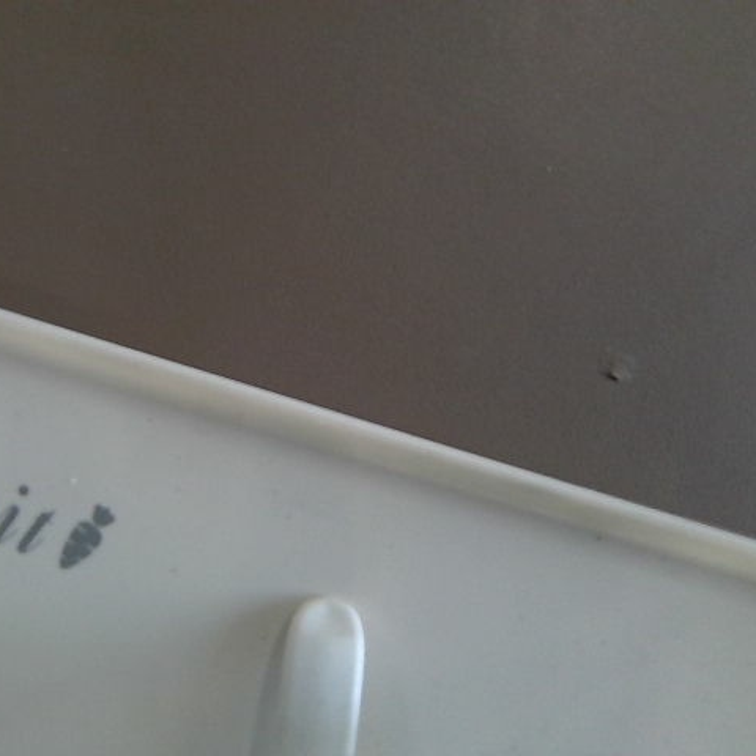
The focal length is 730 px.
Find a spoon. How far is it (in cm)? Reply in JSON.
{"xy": [323, 674], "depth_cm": 16.4}
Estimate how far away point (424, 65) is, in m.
0.170
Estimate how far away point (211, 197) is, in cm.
17.2
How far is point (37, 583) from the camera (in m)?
0.171
